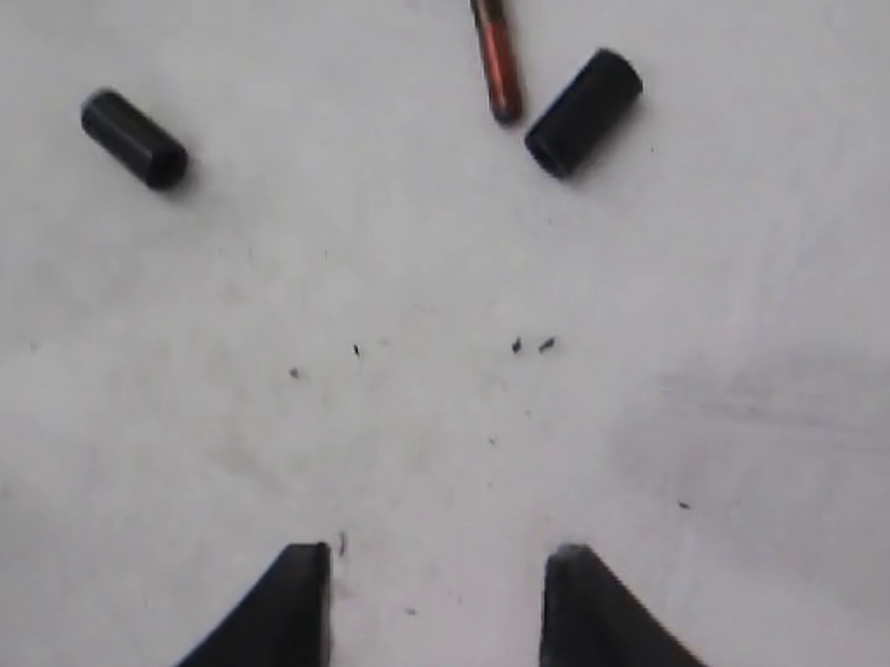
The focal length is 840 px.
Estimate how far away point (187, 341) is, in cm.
27.3
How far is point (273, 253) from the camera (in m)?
0.27
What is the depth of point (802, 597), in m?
0.22
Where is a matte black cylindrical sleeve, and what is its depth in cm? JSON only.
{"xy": [607, 87], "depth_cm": 24.4}
